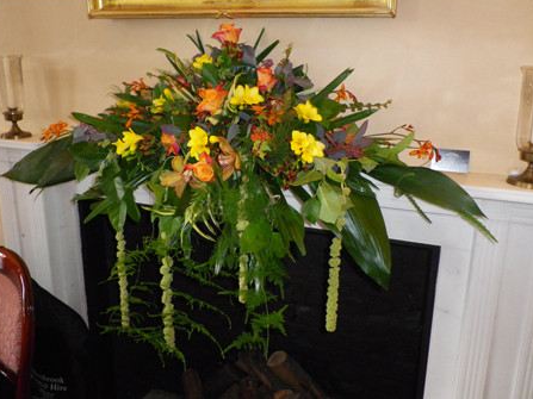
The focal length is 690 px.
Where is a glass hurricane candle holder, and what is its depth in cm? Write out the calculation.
Location: (8, 89)
Endpoints: (2, 55), (17, 137)
Apparent size = sqrt((17 - 2)^2 + (137 - 55)^2) = 83 px
True size: about 25.2 cm
Depth = focal length * true size / apparent size = 690 * 25.2 / 83 = 209.5 cm
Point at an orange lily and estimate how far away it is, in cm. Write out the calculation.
Location: (227, 157)
Endpoints: (219, 137), (233, 173)
Apparent size = sqrt((233 - 219)^2 + (173 - 137)^2) = 39 px
True size: about 8.2 cm
Depth = focal length * true size / apparent size = 690 * 8.2 / 39 = 145.1 cm
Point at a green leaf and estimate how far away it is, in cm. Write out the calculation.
Location: (432, 191)
Endpoints: (377, 167), (495, 237)
Apparent size = sqrt((495 - 377)^2 + (237 - 167)^2) = 137 px
True size: about 31.8 cm
Depth = focal length * true size / apparent size = 690 * 31.8 / 137 = 160.2 cm
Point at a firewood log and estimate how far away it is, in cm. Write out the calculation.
Location: (259, 369)
Endpoints: (239, 354), (286, 388)
Apparent size = sqrt((286 - 239)^2 + (388 - 354)^2) = 58 px
True size: about 17.3 cm
Depth = focal length * true size / apparent size = 690 * 17.3 / 58 = 205.8 cm
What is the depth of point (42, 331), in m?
2.176
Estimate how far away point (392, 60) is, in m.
1.828
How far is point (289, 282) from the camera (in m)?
1.990
